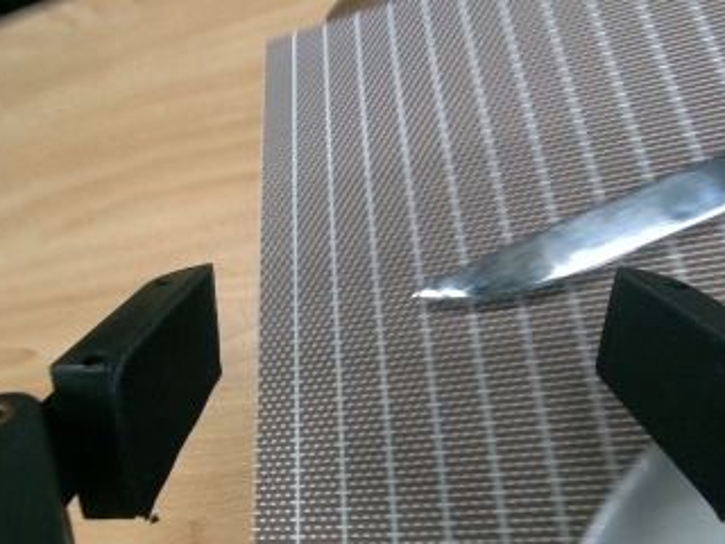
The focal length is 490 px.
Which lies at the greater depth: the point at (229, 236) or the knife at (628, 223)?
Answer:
the point at (229, 236)
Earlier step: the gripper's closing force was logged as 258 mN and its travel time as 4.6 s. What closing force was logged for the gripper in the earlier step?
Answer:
The logged closing force was 258 mN.
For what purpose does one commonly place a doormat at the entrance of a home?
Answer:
For wiping dirt off shoes
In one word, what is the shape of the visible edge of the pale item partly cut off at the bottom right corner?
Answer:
Curved
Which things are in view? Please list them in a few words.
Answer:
Knife, striped mat, wooden surface, pale rounded object, black gripper fingers
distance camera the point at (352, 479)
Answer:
12.7 centimeters
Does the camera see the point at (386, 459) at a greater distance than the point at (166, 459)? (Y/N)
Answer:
Y
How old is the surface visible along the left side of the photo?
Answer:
The age of that surface cannot be determined from the photo.
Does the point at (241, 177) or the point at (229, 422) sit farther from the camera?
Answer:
the point at (241, 177)
